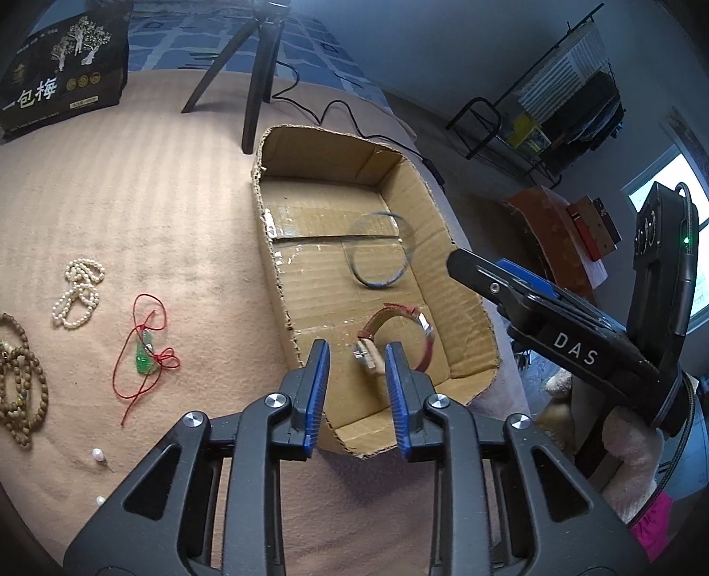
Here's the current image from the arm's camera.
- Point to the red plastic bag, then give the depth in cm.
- This photo doesn't show any red plastic bag.
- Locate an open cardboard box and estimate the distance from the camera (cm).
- <452, 317>, 26 cm
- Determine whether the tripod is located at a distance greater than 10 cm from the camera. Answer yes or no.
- yes
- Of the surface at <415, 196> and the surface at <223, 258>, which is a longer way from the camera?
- the surface at <415, 196>
